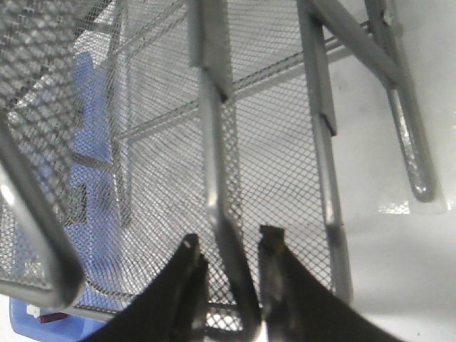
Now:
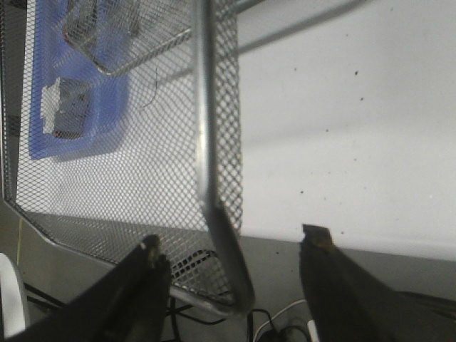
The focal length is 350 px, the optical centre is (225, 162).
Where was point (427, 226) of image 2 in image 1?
out of view
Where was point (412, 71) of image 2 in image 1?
out of view
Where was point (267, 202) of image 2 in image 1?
out of view
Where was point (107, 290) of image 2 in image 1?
on the gripper
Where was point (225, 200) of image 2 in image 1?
moved
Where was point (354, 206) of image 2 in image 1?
out of view
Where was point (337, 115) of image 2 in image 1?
out of view
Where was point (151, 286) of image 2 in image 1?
on the gripper
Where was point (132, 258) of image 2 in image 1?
on the gripper
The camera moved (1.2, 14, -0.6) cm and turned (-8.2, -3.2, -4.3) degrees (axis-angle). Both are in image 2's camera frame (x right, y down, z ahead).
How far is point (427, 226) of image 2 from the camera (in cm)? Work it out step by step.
In image 1: out of view, so can't triangulate
Depth by eye ≈ 16.3 cm
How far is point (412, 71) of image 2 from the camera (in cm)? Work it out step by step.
In image 1: out of view, so can't triangulate
Depth by eye ≈ 17.2 cm
